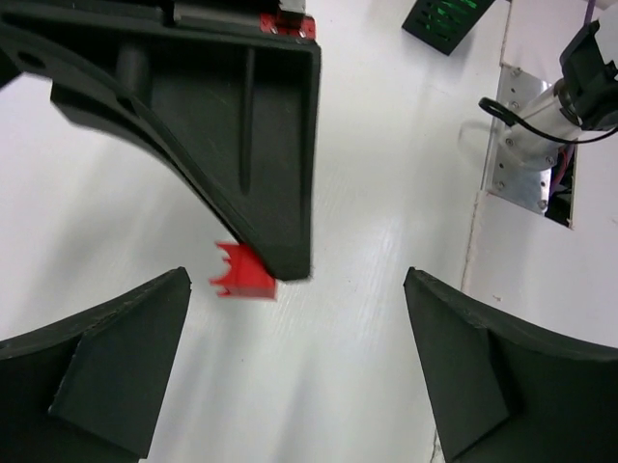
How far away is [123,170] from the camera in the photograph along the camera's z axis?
0.358m

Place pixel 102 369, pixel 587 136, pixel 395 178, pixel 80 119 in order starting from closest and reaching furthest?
1. pixel 102 369
2. pixel 80 119
3. pixel 395 178
4. pixel 587 136

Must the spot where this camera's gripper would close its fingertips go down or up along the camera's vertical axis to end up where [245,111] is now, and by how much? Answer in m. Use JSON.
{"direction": "up", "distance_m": 0.060}

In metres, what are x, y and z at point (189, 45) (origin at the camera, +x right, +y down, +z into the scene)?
(-0.040, -0.061, 0.123)

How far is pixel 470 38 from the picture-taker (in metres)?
0.521

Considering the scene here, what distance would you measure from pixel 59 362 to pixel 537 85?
617mm

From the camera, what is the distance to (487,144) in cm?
47.5

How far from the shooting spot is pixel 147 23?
0.118 m

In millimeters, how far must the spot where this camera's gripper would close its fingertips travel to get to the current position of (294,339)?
220

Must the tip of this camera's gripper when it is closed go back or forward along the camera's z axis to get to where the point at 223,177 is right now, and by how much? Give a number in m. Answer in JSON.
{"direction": "back", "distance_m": 0.019}

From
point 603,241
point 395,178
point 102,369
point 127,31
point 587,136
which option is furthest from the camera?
point 587,136

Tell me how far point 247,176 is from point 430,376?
0.297 feet

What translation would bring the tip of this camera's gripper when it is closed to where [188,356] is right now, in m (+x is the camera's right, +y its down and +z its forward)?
(-0.101, 0.090, 0.178)

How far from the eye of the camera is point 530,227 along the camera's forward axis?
0.450 meters

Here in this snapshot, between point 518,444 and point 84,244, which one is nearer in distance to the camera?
point 518,444

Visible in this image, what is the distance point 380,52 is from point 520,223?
10.69 inches

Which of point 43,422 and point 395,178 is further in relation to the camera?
point 395,178

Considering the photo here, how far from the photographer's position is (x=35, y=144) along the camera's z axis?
34.5cm

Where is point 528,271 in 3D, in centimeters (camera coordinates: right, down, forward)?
(24.9, 4.6, 43.2)

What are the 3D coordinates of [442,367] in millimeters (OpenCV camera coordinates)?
(38, 40, 110)

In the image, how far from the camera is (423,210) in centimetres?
42.5

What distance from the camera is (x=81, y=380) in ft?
0.267

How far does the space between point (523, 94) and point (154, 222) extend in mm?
495

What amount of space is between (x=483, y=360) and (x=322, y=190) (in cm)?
32.7

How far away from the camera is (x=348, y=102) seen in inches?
17.36

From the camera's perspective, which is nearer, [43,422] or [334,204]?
[43,422]

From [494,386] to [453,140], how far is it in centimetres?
43.2
